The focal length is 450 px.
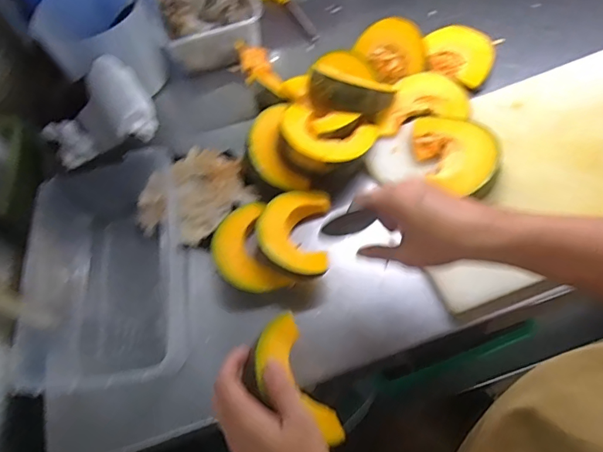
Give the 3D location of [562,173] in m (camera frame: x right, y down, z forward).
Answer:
(0.305, -0.062, 0.529)

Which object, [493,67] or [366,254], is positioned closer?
[366,254]

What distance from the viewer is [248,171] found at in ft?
1.922

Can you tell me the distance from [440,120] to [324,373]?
330 millimetres

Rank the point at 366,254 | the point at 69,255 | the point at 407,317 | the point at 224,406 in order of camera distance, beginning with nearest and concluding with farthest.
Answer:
the point at 224,406
the point at 366,254
the point at 407,317
the point at 69,255

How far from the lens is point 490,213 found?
0.363 metres

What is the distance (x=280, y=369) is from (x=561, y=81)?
51.3 centimetres

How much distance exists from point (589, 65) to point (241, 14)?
0.496 meters

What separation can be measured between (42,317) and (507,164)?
0.552 metres

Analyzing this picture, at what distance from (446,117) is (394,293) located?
0.232 meters

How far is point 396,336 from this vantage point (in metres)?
0.474

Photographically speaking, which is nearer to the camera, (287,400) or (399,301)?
(287,400)

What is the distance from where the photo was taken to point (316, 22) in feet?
2.481

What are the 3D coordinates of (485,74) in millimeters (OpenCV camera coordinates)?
(253, -208, 622)

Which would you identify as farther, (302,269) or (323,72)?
(323,72)

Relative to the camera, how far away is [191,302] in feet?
1.695

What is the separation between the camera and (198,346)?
1.589 feet

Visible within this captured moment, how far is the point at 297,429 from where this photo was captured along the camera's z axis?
33.8 centimetres

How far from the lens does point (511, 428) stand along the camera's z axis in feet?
0.781

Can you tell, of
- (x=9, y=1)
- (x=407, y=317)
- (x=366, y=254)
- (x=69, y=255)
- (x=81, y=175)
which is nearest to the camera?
(x=366, y=254)

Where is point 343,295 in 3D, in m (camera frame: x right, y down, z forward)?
(0.046, 0.076, 0.496)

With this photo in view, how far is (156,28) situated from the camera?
0.655m

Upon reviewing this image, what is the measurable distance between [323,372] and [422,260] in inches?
6.28
